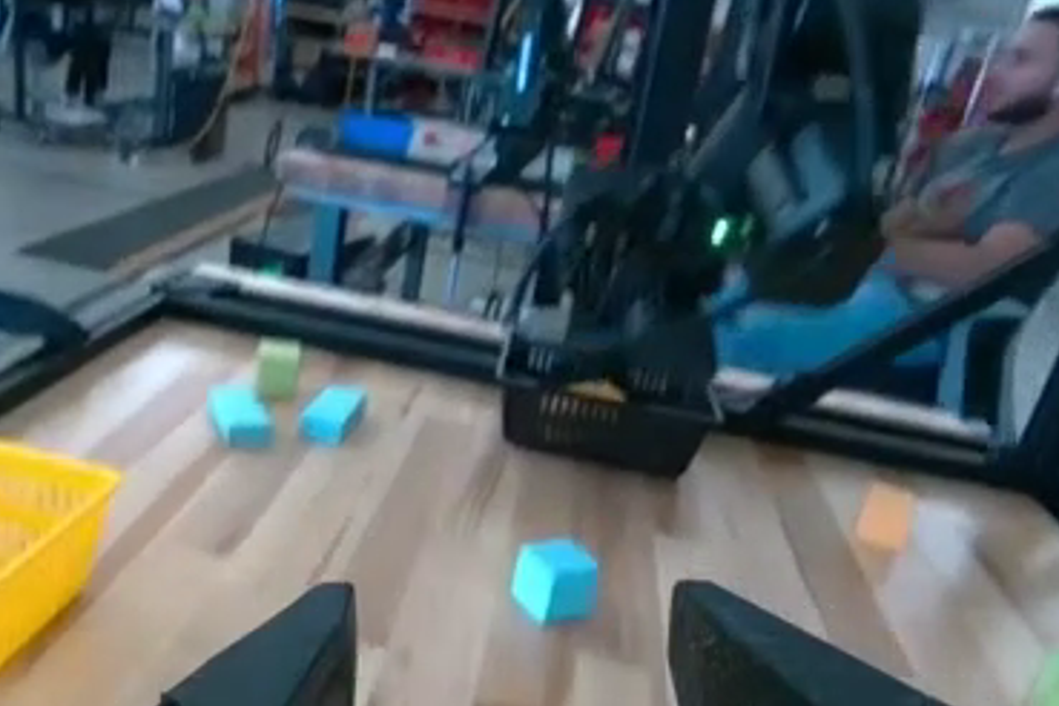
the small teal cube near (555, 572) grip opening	4.1 cm
